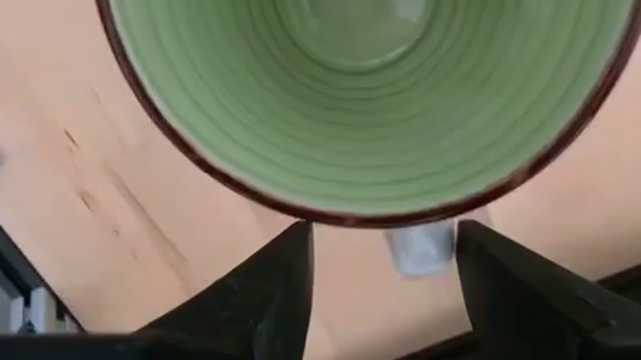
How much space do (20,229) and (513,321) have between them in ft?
0.671

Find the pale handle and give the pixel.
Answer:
(420, 248)

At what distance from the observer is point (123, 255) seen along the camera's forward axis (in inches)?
8.10

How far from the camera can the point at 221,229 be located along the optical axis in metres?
0.200

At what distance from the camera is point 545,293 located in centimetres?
6.8

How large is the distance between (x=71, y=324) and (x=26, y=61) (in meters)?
0.119

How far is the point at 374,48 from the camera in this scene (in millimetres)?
152

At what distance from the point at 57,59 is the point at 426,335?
0.195 metres

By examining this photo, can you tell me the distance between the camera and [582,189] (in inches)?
7.11

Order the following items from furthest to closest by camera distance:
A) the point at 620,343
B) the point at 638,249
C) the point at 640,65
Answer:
the point at 638,249 > the point at 640,65 > the point at 620,343

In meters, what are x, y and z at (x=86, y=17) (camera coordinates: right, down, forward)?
(-0.087, -0.061, 0.172)

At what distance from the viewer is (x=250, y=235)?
0.201 meters

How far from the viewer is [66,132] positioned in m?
0.187

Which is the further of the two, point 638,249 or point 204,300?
point 638,249

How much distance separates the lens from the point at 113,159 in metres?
0.189

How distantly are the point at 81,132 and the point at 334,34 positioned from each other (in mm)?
110

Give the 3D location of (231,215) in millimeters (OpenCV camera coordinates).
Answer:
(-37, 15, 198)

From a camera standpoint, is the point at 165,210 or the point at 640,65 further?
the point at 165,210
